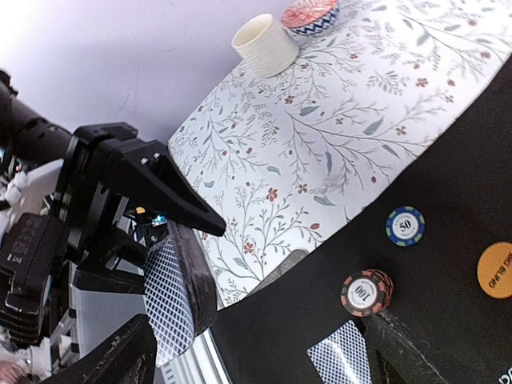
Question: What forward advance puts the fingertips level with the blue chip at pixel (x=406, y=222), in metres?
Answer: About 0.14 metres.

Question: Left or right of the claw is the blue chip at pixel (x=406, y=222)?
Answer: Right, I think.

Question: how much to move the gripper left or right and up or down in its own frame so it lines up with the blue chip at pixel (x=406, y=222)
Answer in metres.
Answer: You'd move 0.14 metres to the right and 0.04 metres down.

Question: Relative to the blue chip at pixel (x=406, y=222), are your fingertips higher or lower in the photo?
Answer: The fingertips are lower in the photo.

